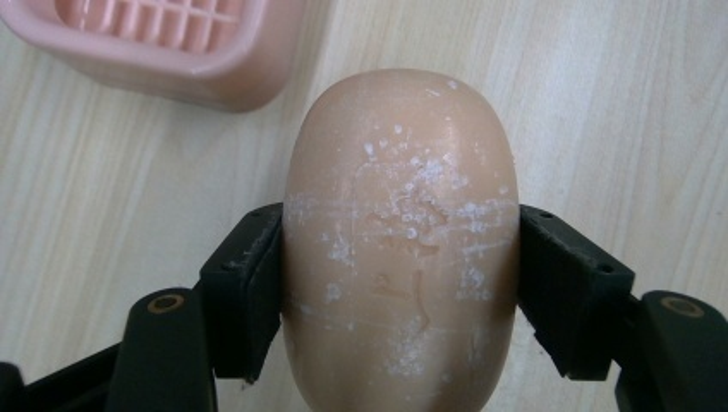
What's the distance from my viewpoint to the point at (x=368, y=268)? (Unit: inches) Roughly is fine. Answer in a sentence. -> That's 3 inches.
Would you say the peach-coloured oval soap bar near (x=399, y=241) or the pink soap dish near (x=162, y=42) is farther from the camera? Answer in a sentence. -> The pink soap dish lies farther out.
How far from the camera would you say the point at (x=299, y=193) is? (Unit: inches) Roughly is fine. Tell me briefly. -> Maybe 3 inches.
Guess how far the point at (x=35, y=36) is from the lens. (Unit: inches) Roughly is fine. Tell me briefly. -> Estimated at 4 inches.
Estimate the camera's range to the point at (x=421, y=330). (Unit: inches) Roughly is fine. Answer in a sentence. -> Its depth is about 3 inches.
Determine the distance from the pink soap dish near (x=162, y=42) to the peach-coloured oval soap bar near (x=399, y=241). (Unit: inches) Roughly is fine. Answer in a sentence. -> I get 4 inches.
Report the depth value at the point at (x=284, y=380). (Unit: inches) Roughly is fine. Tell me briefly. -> About 6 inches from the camera.
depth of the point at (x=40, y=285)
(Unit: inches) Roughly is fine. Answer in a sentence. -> Its depth is about 6 inches.
